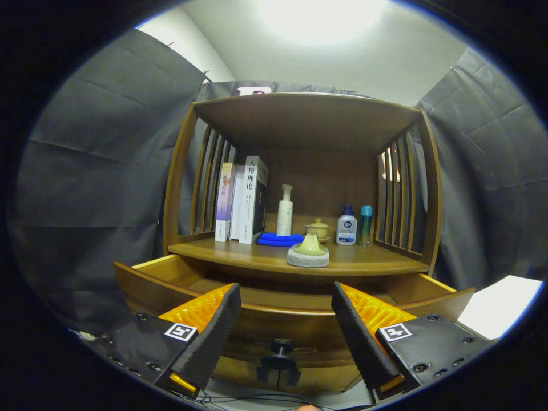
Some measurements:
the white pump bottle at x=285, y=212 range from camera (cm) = 55.2
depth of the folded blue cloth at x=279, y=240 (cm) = 48.4
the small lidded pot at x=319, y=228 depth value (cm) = 54.1
